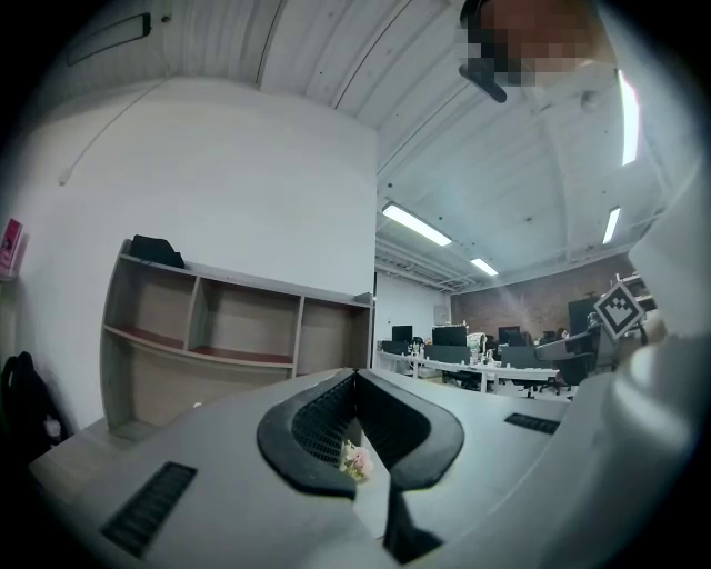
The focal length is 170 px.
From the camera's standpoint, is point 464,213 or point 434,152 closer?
point 434,152

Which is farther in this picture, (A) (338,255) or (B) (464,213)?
(B) (464,213)

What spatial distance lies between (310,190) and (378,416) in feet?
2.972

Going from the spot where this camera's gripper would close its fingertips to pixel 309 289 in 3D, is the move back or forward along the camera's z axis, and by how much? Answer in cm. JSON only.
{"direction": "forward", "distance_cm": 54.9}

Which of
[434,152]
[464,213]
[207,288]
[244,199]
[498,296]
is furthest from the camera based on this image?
[498,296]

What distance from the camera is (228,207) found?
1.833 feet

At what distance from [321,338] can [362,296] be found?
9.44 inches

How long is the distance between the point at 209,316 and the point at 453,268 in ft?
15.507

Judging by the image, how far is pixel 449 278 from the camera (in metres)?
4.595

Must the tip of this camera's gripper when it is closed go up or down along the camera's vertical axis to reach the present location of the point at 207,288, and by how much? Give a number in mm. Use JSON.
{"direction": "up", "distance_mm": 45}

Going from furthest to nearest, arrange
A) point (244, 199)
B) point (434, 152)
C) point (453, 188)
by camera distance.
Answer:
point (453, 188), point (434, 152), point (244, 199)

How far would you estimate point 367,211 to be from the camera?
91.5 cm

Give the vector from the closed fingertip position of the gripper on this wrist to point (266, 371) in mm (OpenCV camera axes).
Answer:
(-324, 254, 411)

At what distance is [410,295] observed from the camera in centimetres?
470.2

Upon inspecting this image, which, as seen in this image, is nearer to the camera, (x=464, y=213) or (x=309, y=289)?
(x=309, y=289)

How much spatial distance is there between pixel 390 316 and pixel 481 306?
2.992m

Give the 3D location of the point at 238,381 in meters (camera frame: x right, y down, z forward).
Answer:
(-0.405, 0.335, 0.468)

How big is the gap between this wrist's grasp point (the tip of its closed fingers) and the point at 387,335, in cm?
421.8

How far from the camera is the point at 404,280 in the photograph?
15.534 ft

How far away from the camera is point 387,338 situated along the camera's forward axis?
4.060m

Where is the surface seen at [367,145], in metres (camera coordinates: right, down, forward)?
(0.100, -1.129, 1.112)

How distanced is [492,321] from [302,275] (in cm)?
551.5

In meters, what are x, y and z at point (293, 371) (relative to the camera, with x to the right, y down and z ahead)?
(-0.180, 0.255, 0.449)

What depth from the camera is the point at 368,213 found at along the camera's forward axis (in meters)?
0.914

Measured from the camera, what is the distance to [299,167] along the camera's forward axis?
75.7 cm

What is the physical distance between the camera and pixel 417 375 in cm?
268.5

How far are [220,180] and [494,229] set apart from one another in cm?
362.4
